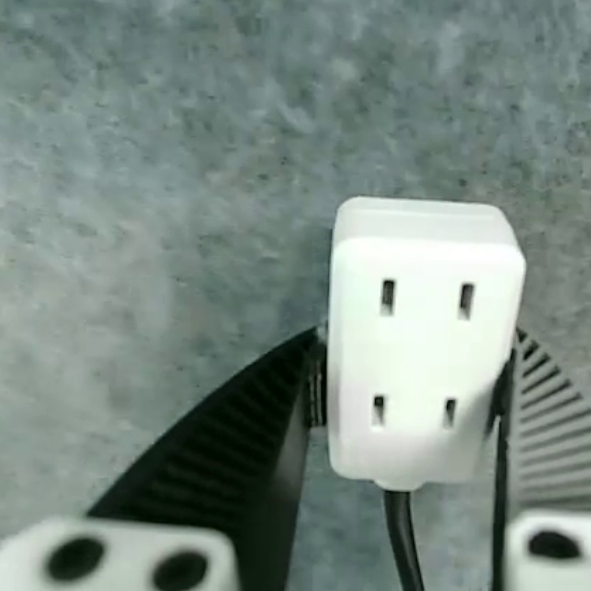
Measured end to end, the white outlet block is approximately 2.2 inches.
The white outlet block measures 1.3 inches across.
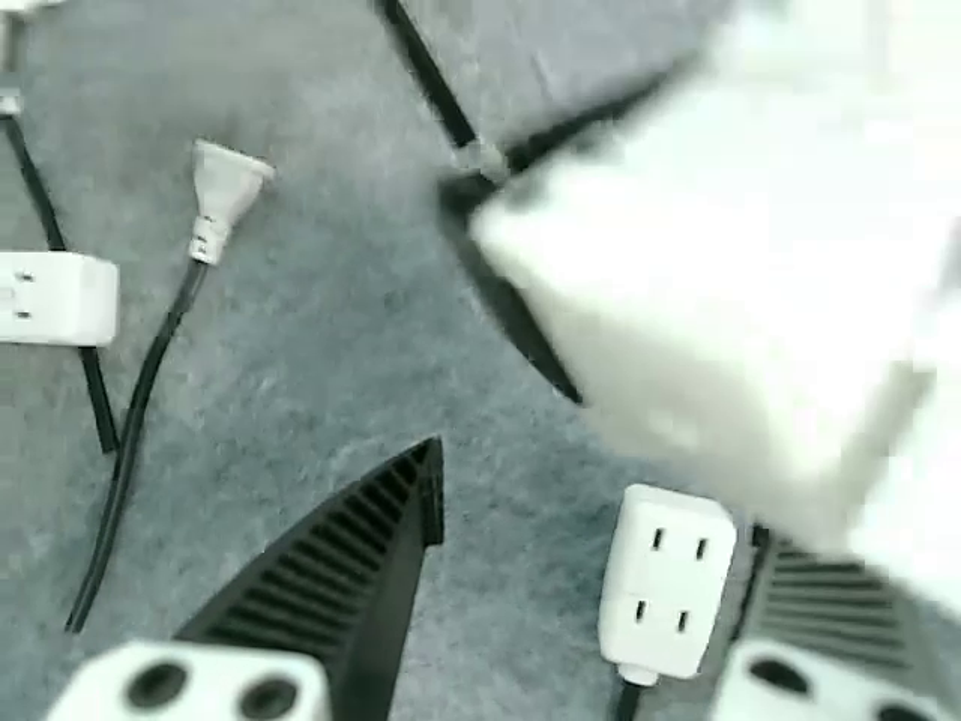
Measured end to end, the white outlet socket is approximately 2.1 inches.
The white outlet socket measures 1.2 inches across.
